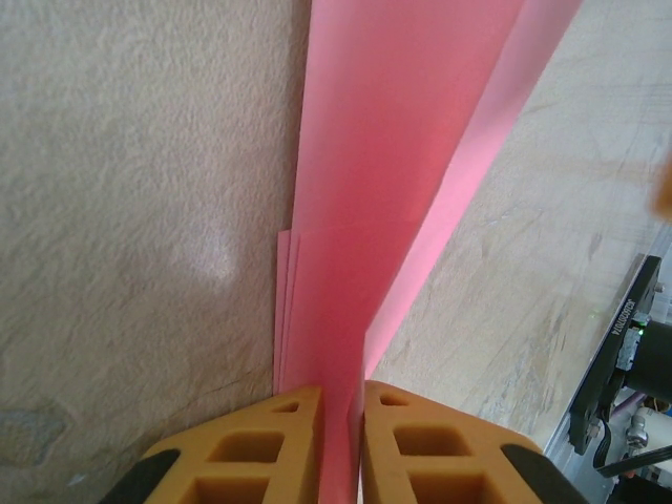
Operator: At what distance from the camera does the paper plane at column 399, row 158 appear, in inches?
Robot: I'd say 3.5 in.
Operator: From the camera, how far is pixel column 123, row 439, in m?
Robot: Its depth is about 0.064 m.
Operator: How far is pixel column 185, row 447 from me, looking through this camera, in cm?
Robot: About 6.5 cm.
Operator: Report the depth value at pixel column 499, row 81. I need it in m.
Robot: About 0.115 m.
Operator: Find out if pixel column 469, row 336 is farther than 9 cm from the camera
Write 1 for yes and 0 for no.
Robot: 1
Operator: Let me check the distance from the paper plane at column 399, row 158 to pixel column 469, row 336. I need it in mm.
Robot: About 84 mm.
